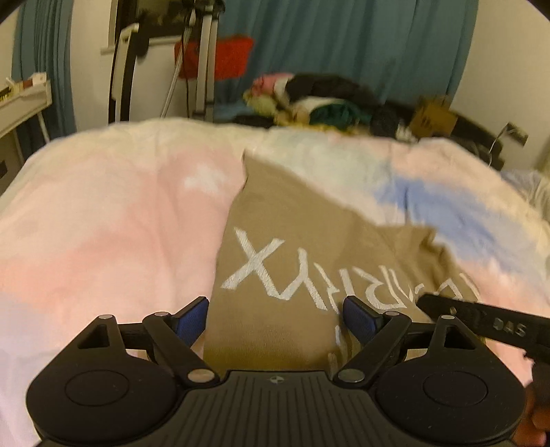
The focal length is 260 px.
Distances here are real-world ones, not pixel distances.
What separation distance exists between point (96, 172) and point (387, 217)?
429mm

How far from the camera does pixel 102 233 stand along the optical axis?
0.21 m

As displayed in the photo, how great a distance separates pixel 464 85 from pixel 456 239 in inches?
69.81

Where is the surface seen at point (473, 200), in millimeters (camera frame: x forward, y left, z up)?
(455, -430, 84)

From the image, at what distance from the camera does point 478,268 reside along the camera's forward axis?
0.30m

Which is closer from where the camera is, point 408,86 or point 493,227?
point 493,227

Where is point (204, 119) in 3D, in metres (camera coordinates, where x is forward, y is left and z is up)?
(0.957, 0.338, 0.498)

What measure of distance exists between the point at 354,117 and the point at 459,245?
0.95m

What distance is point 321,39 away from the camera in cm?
111.2

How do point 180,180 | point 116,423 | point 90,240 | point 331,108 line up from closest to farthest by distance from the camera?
point 116,423
point 90,240
point 180,180
point 331,108

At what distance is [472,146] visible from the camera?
3.334ft

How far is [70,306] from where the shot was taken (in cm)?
14.8

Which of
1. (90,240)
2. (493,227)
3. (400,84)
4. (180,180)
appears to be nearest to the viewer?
(90,240)

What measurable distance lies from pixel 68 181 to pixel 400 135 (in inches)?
53.89

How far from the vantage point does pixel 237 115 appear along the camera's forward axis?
1.11 metres

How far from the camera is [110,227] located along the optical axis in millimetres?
221

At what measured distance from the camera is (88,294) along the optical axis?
0.16 meters

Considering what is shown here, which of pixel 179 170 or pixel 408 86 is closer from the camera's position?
pixel 179 170

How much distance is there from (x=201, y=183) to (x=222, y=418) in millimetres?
288

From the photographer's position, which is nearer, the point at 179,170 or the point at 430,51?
the point at 179,170

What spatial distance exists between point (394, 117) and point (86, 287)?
1.42m

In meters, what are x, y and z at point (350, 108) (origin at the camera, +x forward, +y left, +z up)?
(1.056, -0.311, 0.606)

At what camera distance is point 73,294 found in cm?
15.7
